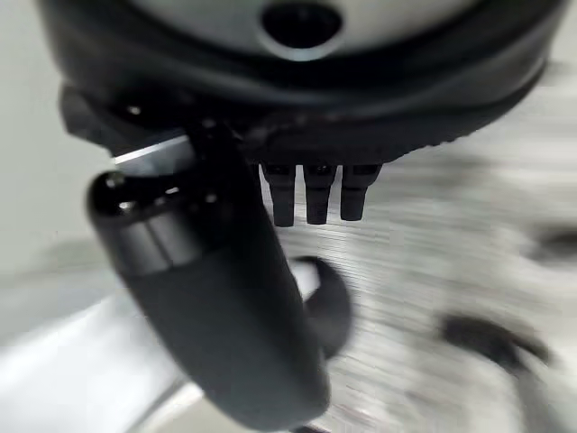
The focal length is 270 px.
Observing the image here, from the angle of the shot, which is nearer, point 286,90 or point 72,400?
point 286,90

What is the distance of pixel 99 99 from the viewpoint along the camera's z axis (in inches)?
4.57

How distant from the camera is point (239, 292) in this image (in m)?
0.11

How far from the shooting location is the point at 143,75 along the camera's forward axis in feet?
0.31

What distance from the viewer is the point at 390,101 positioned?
0.10 m

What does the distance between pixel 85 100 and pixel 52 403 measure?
0.19 metres

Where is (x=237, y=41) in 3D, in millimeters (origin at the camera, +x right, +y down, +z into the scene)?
(-16, -58, 86)

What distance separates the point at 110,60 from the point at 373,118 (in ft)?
0.35

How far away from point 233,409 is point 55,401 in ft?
0.41

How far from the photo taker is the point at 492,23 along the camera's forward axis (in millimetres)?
98

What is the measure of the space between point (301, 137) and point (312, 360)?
12.7 centimetres

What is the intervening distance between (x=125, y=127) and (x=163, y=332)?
0.287ft

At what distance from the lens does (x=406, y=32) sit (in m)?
0.10

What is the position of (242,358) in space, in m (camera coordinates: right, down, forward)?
(-0.022, 0.064, 0.132)

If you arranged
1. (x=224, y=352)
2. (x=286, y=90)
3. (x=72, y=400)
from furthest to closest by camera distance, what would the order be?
(x=72, y=400) → (x=224, y=352) → (x=286, y=90)

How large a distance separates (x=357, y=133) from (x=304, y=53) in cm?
3.5

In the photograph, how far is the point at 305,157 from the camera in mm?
121

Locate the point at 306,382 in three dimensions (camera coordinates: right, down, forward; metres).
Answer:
(0.011, 0.091, 0.158)

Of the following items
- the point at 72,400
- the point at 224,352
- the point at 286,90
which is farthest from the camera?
the point at 72,400

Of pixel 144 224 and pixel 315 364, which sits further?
pixel 315 364

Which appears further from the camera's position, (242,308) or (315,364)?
(315,364)

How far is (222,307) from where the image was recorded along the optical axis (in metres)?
0.11

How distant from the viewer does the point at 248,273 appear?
107mm
